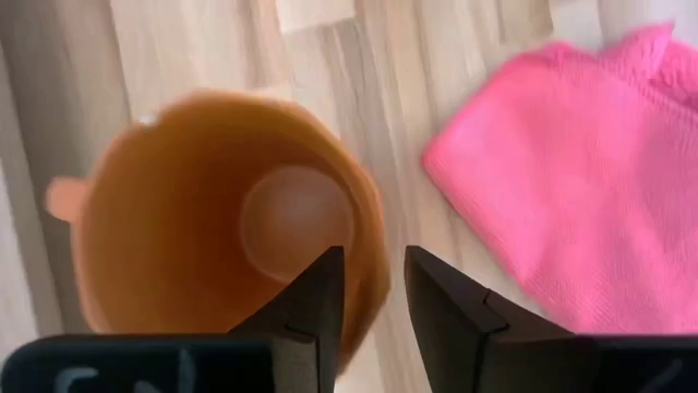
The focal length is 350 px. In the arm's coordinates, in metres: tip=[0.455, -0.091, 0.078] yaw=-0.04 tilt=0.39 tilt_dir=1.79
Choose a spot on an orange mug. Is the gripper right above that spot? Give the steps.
Orange mug: pixel (226, 190)
Spot straight below the gripper: (381, 237)
Gap right in the picture: about -0.072 m
Gap up in the picture: about 0.023 m
Picture right, in the arm's axes = (cos(yaw), sin(yaw)) = (cos(-0.04), sin(-0.04)) = (0.999, -0.040)
Picture up, in the arm's axes = (-sin(yaw), cos(yaw)) = (0.040, 0.999)
Move = gap right * picture right + gap up * picture up = -0.072 * (0.999, -0.040) + 0.023 * (0.040, 0.999) = (-0.071, 0.026) m
New position = tip + move = (0.455, -0.091) + (-0.071, 0.026) = (0.384, -0.065) m
Distance to move = sqrt((-0.071)^2 + 0.026^2) = 0.076 m
Lined up (within 0.02 m)? 0.076 >= 0.02, so no
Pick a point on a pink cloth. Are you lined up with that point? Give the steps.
Pink cloth: pixel (561, 163)
Spot straight below the gripper: (381, 237)
Gap right in the picture: about 0.084 m
Gap up in the picture: about 0.037 m
Picture right, in the arm's axes = (cos(yaw), sin(yaw)) = (cos(-0.04), sin(-0.04)) = (0.999, -0.040)
Picture up, in the arm's axes = (-sin(yaw), cos(yaw)) = (0.040, 0.999)
Move = gap right * picture right + gap up * picture up = 0.084 * (0.999, -0.040) + 0.037 * (0.040, 0.999) = (0.085, 0.034) m
New position = tip + move = (0.455, -0.091) + (0.085, 0.034) = (0.540, -0.057) m
Distance to move = sqrt(0.085^2 + 0.034^2) = 0.092 m
Lined up (within 0.02 m)? 0.092 >= 0.02, so no
